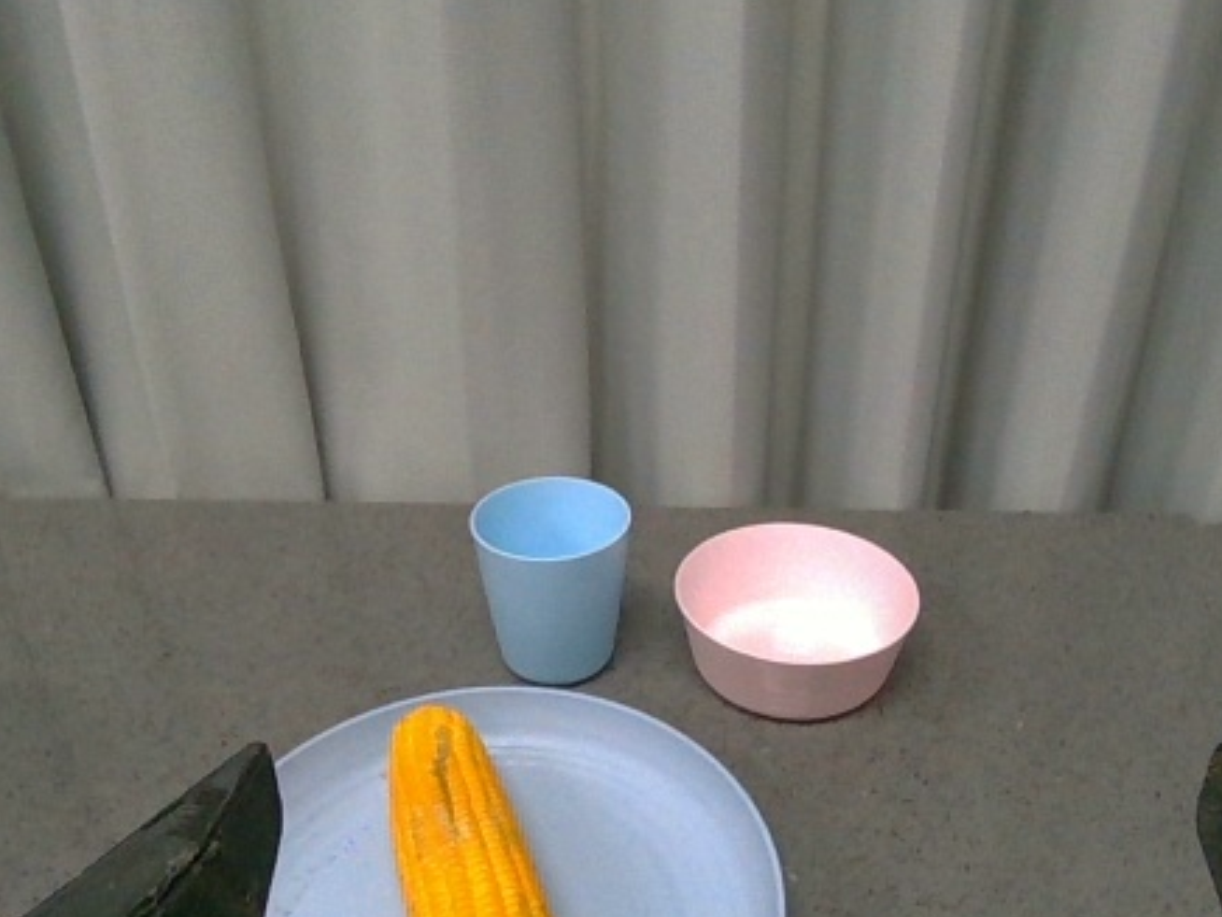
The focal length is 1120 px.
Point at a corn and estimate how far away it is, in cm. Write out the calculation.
Location: (477, 915)
Endpoints: (406, 897), (534, 870)
Span in pixels = sqrt((534 - 406)**2 + (897 - 870)**2) = 131 px
True span ~ 4.6 cm
Distance = focal length * true span / span in pixels = 1120 * 4.6 / 131 = 39.3 cm
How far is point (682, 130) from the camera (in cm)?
60.8
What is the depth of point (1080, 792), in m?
0.492
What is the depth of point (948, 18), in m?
0.572
